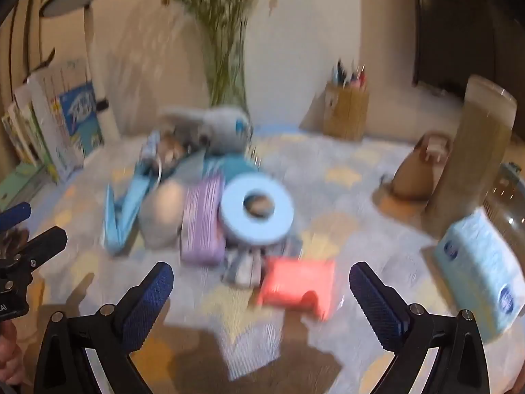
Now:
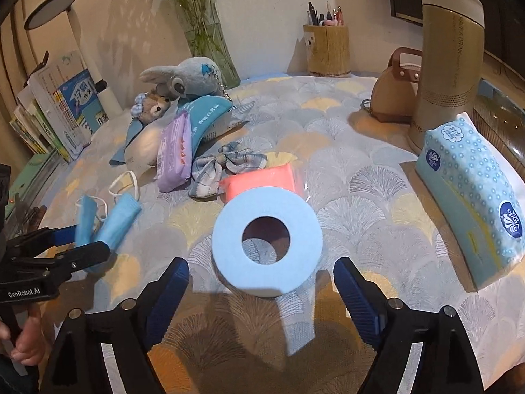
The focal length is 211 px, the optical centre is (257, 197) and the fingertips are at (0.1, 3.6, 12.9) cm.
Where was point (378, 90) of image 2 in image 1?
[403, 171]
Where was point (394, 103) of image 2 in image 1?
[415, 186]
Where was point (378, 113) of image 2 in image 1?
[399, 194]
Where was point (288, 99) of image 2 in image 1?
[310, 165]
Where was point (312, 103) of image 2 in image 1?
[335, 174]
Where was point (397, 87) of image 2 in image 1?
[421, 170]
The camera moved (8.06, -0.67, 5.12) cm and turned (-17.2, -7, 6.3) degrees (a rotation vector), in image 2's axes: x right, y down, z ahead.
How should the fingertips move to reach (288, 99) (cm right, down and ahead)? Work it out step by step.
Same point in image 1: (310, 165)
Lens distortion: small
With the camera's turn undone = (310, 165) rotated by (17.2, 7, -6.3) degrees = (338, 84)
Parallax in x = 338 - 288 = 50 px
Pixels from centre = 338 - 257 = 81 px
Depth = (focal length * move right - pixels from centre * move ahead) / parallax = (211 * 8.06 - 81 * 5.12) / 50 = (1700.66 - 414.72) / 50 = 1285.94 / 50 = 25.7 cm
Right of the camera: about 4.1 cm
Down from the camera: about -13.2 cm
Offset = (right, down, depth) - fingertips = (4.1, -13.2, 25.7) - (0.1, 3.6, 12.9) = (4.0, -16.8, 12.8) cm
Would the fingertips close on that exact spot? no
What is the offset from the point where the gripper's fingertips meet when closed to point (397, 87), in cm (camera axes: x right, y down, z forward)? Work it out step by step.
Same point in image 1: (421, 170)
Lens distortion: too large to triangulate
Estimated depth: about 16.8 cm
Right of the camera: about 15.2 cm
Down from the camera: about -12.1 cm
Offset = (right, down, depth) - fingertips = (15.2, -12.1, 16.8) - (0.1, 3.6, 12.9) = (15.1, -15.7, 3.9) cm
Would the fingertips close on that exact spot? no
